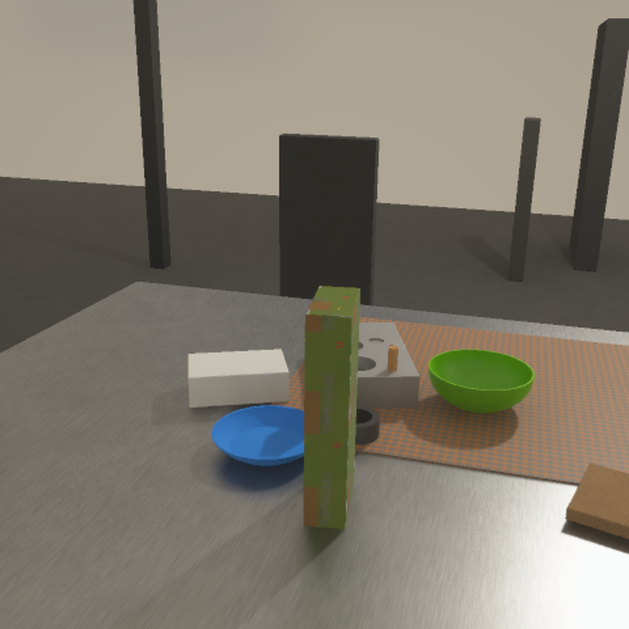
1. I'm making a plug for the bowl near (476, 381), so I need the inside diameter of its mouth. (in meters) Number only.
0.106
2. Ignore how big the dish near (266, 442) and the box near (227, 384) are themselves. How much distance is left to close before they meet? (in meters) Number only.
0.040
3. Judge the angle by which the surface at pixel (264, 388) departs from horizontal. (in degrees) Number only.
90
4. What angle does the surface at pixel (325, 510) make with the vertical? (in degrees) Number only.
0
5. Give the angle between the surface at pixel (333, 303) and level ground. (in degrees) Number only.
0
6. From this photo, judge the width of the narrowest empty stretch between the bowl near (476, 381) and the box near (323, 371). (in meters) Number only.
0.150
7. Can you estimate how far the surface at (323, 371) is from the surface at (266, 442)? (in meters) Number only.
0.188
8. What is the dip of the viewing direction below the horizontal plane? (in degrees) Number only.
19
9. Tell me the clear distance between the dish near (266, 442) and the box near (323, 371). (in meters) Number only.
0.014
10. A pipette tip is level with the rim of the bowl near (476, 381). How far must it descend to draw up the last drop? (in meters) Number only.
0.037
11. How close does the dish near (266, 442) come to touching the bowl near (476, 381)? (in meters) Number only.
0.133
